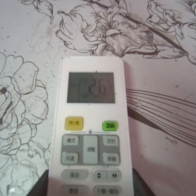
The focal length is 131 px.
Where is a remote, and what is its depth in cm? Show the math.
Pixel: (91, 142)
Edges: (52, 139), (129, 139)
Apparent size = 129 - 52 = 77 px
True size ≈ 5.4 cm
Depth = focal length · true size / apparent size = 131 · 5.4 / 77 = 9.2 cm
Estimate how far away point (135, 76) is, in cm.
12.8
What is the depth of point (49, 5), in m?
0.159
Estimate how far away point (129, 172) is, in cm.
8.5
